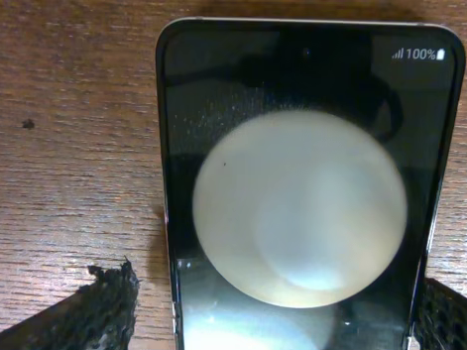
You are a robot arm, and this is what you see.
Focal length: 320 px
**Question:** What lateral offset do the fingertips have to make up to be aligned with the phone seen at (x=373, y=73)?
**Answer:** Right by 22 millimeters

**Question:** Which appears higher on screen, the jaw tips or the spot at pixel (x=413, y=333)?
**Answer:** The jaw tips

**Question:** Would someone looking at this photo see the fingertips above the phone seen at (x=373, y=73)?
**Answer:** No

